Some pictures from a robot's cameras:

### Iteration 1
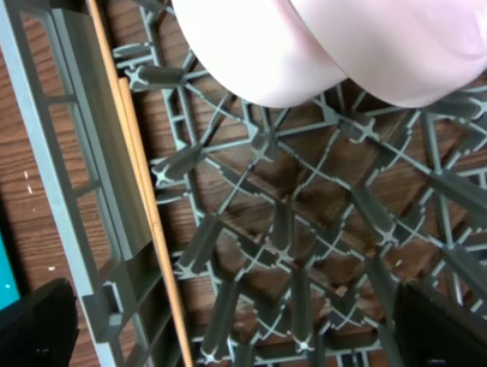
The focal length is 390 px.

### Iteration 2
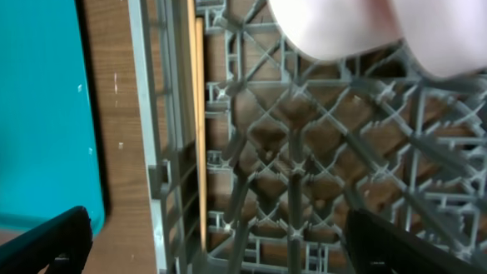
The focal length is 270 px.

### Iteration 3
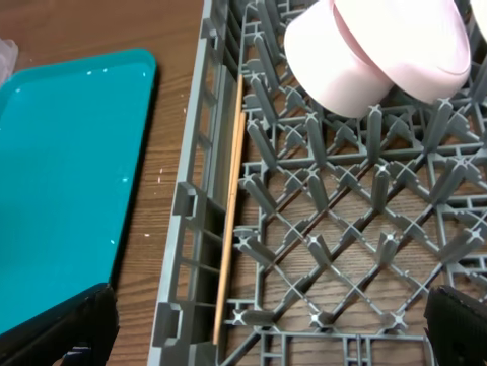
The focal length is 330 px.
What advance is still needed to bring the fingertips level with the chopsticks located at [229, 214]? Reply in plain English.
The along-axis distance from the fingertips to the chopsticks located at [229, 214] works out to 0.218 meters.
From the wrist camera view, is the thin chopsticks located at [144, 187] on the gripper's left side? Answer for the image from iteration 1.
yes
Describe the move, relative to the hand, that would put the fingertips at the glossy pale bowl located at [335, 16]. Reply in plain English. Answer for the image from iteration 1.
The displacement from the fingertips to the glossy pale bowl located at [335, 16] in the end-effector frame is 0.031 meters to the right, 0.061 meters up and 0.058 meters forward.
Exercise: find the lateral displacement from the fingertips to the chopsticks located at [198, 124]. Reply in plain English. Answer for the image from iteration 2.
The left-right offset of the chopsticks located at [198, 124] with respect to the end effector is 0.021 meters to the left.
